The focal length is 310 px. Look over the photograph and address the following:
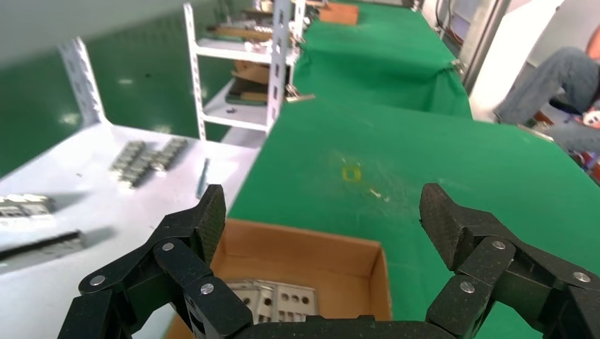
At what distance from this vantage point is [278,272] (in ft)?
1.151

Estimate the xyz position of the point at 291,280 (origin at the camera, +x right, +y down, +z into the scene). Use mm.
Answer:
(-10, 121, 345)

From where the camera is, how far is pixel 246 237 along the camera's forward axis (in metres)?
0.343

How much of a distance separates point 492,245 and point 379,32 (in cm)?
158.4

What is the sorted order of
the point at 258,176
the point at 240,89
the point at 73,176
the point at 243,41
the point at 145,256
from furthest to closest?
the point at 240,89 > the point at 243,41 > the point at 73,176 > the point at 258,176 > the point at 145,256

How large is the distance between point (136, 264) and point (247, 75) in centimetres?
207.5

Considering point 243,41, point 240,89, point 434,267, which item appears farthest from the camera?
point 240,89

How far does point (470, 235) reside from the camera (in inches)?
4.58

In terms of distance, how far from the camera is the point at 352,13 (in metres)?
1.591

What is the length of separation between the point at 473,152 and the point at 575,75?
139.9 centimetres

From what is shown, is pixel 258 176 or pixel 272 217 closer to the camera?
pixel 272 217

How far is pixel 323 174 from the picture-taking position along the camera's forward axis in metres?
0.518

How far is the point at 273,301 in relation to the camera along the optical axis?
1.047 feet

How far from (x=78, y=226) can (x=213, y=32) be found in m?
1.256

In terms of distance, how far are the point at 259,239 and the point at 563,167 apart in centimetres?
62.3

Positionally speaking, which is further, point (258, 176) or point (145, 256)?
point (258, 176)

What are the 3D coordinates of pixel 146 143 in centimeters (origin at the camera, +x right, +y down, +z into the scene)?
(-36.6, -7.2, 72.9)

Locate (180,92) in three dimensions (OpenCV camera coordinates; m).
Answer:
(-0.835, -0.567, 2.137)

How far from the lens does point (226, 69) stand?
111.04 inches

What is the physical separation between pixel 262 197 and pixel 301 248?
139 mm

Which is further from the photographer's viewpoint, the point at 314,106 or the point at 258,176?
the point at 314,106

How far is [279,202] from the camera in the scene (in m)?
0.455

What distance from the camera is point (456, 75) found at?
121.1cm
